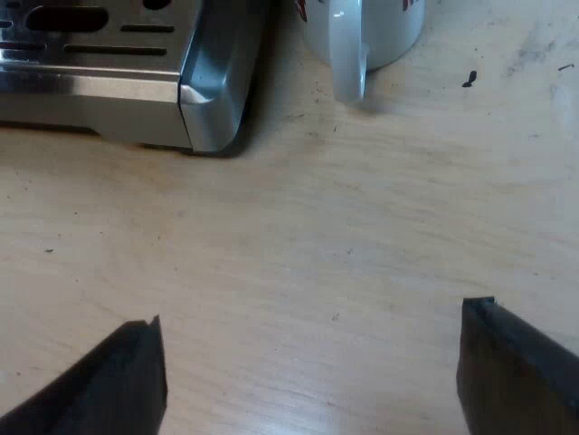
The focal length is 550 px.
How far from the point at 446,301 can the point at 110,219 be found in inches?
8.08

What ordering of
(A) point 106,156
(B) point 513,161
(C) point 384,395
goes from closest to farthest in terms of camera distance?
(C) point 384,395
(B) point 513,161
(A) point 106,156

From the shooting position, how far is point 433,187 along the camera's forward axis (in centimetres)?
31.7

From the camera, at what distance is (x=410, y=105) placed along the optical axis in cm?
33.9

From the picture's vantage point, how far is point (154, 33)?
12.59 inches

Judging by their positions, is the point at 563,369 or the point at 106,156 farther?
the point at 106,156

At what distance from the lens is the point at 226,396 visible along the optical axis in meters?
0.292

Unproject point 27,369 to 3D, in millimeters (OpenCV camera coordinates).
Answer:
(-153, 80, 315)

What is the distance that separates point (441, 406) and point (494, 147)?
148 millimetres

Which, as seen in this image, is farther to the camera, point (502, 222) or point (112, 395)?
point (502, 222)

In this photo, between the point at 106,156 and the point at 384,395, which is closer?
the point at 384,395

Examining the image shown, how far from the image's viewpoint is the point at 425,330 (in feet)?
0.945

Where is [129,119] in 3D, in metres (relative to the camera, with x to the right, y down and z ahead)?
(-0.098, -0.063, 0.326)

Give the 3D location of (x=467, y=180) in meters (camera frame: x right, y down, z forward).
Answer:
(0.096, -0.026, 0.315)

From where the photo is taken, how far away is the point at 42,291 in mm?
332

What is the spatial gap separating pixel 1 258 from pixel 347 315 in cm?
21.8

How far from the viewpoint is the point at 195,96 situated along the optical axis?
0.304 metres

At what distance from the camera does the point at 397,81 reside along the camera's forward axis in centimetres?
34.7

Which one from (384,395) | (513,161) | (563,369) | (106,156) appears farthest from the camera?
(106,156)

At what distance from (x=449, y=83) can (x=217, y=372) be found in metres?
0.219

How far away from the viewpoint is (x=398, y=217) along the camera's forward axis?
313mm

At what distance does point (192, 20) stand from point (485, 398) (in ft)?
0.924

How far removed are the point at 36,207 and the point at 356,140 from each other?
8.17 inches
